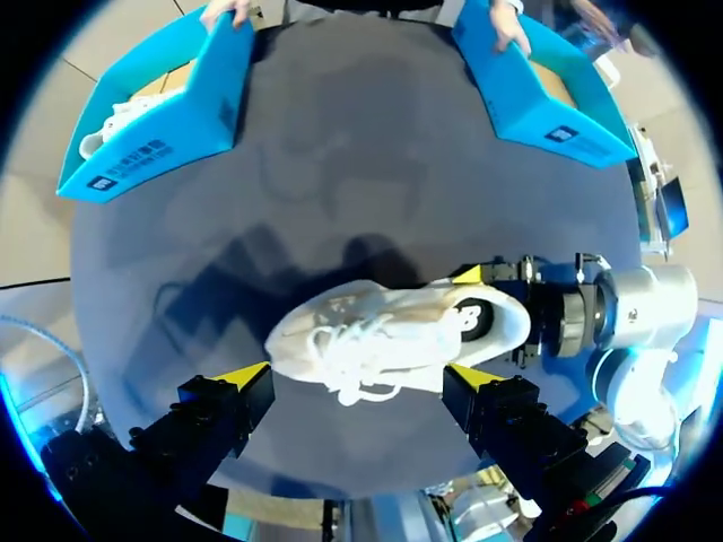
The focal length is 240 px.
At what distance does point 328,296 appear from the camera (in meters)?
0.275

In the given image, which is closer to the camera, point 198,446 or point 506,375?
point 198,446

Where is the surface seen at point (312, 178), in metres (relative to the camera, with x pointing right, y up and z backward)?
(-0.061, 0.125, -0.285)

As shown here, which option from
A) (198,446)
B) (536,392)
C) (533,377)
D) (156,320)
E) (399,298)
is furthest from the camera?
(533,377)

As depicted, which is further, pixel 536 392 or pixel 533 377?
pixel 533 377

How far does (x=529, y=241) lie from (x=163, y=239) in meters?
0.574

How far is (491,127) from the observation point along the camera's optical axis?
11.57 inches

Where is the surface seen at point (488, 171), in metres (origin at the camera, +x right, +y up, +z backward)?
(0.194, 0.159, -0.297)

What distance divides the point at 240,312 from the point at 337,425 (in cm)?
21.6

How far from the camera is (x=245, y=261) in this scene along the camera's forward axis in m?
0.286

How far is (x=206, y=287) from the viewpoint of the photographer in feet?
0.932

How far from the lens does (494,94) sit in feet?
0.840

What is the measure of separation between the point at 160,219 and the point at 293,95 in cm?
28.1

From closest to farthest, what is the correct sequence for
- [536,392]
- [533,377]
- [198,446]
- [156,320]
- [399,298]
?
[198,446]
[536,392]
[399,298]
[156,320]
[533,377]

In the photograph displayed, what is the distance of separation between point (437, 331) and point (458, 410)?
114 millimetres

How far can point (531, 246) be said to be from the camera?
308 mm

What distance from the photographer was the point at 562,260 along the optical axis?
31.4 cm

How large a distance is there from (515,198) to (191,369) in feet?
1.898

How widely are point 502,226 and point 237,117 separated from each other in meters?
0.432

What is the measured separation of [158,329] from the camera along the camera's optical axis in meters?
0.282

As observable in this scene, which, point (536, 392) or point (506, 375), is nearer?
point (536, 392)

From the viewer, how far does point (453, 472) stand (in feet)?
1.077

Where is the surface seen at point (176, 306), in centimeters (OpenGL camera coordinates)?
(-27.7, -4.6, -28.2)
